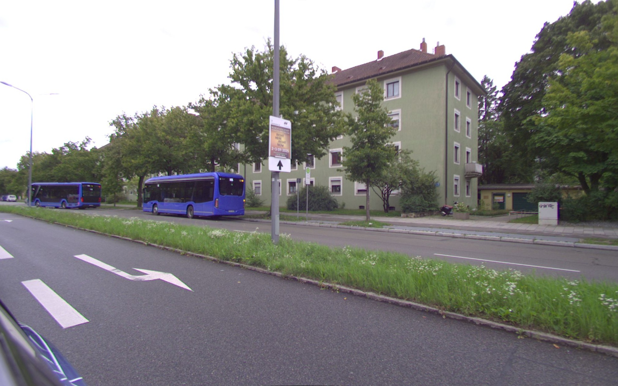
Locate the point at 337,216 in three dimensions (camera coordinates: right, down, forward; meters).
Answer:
(2.55, 1.86, 24.99)

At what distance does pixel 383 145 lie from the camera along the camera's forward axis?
54.3 feet

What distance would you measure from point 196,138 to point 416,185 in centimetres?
1731

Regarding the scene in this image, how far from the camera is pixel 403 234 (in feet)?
50.0

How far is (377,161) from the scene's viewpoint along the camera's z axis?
1708 centimetres

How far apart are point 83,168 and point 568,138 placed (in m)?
57.7

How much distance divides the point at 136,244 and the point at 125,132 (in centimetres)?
3352

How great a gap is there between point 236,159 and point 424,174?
15.7m

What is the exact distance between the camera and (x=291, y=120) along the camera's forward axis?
7.39 metres

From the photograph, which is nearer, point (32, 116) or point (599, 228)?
point (599, 228)

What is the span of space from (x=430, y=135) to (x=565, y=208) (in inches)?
478

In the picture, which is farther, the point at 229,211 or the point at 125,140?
the point at 125,140

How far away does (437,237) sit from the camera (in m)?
13.9

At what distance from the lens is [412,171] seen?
23.8 m

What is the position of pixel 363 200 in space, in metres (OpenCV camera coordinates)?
(5.78, 0.81, 31.46)

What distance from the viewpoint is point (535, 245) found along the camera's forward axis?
11654 mm

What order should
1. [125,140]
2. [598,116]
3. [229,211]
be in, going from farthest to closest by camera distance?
[125,140], [229,211], [598,116]

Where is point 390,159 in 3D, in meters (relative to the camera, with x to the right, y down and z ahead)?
(4.96, -1.82, 18.38)

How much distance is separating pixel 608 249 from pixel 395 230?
7.63 m

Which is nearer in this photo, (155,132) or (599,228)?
(599,228)

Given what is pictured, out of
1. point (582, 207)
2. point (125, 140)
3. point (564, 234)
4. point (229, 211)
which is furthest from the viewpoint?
point (125, 140)

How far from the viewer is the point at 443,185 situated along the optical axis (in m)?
26.5

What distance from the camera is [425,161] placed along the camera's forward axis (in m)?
27.5
